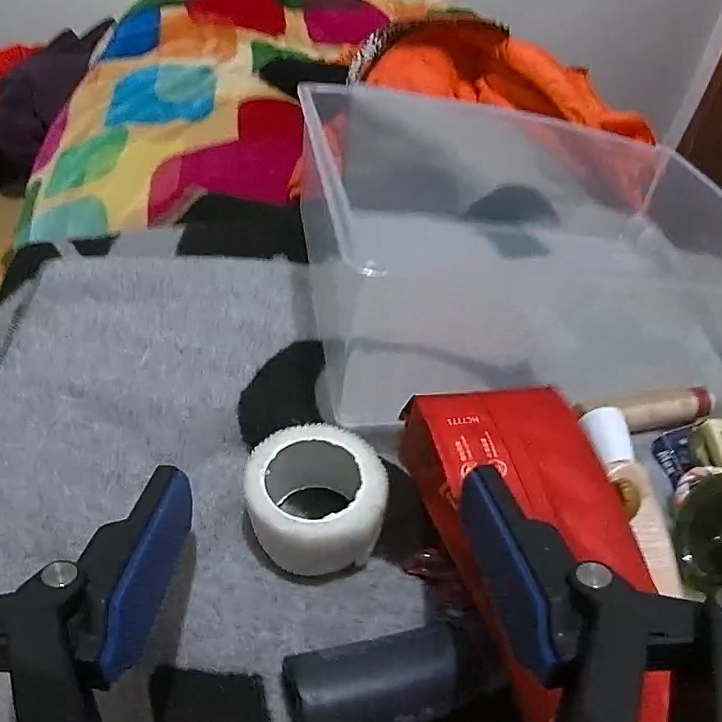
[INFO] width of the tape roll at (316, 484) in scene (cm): 3.7
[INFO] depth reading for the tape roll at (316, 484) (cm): 15.3
